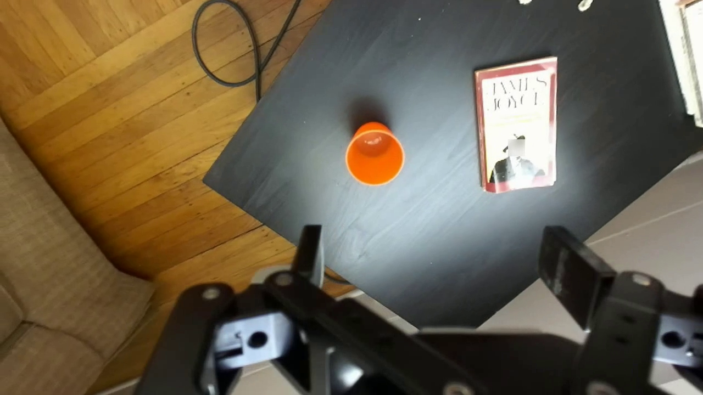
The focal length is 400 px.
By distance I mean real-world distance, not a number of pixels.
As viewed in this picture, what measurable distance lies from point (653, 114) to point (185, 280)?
1.34 meters

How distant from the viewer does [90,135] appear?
117.5 centimetres

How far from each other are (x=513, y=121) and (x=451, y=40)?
14.3cm

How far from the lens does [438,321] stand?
736 millimetres

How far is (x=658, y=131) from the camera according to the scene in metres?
0.59

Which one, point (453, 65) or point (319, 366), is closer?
point (319, 366)

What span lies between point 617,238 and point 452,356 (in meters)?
1.10

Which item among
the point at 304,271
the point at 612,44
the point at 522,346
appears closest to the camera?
the point at 522,346

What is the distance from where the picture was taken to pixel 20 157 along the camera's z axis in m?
1.12

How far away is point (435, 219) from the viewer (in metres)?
0.65

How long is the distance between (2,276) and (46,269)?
0.10m

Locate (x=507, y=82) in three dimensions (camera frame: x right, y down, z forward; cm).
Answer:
(20.8, -15.9, 55.0)

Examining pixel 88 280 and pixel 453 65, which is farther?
pixel 88 280

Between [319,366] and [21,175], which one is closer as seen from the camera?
[319,366]

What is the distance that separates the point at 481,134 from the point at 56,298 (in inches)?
42.91

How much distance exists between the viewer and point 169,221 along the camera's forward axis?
1.28m

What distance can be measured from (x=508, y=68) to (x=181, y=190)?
1.02m

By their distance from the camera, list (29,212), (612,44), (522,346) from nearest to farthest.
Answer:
(522,346)
(612,44)
(29,212)

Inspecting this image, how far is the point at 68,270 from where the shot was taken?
108.6 cm

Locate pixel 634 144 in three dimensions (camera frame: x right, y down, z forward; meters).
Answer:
(0.411, -0.081, 0.595)

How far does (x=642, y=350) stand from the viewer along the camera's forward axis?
8.2cm

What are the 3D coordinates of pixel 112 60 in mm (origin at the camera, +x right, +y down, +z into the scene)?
(-655, -374, 1089)

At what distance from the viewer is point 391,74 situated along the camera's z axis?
563 millimetres
